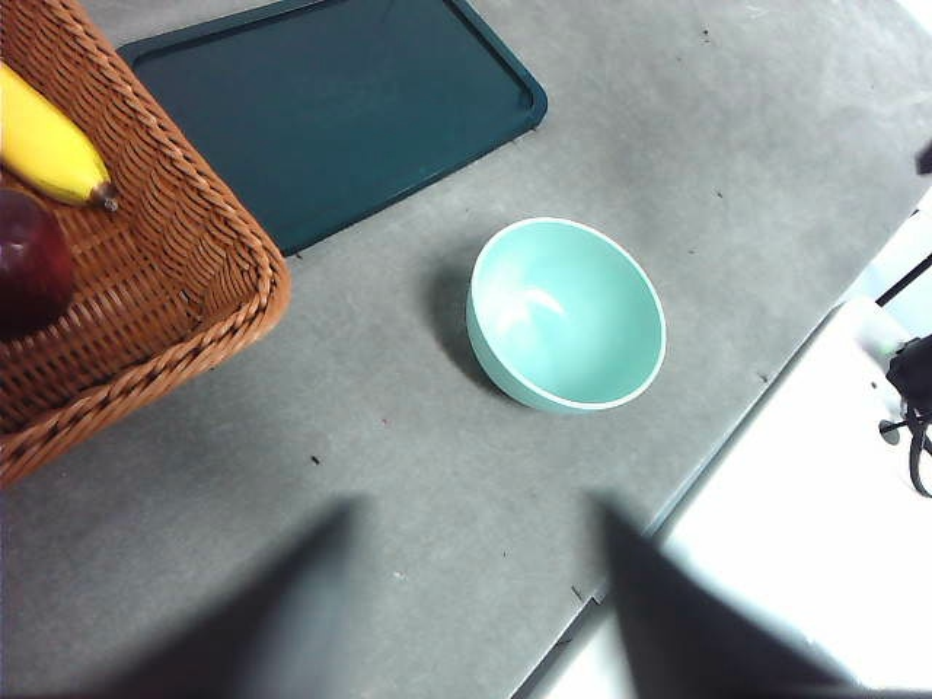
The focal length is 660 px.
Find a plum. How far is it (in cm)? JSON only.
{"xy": [29, 262], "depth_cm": 27.3}
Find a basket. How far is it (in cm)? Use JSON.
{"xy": [162, 291], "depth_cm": 34.2}
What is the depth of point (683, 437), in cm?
43.1
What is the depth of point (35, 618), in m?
0.276
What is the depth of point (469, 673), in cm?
32.7
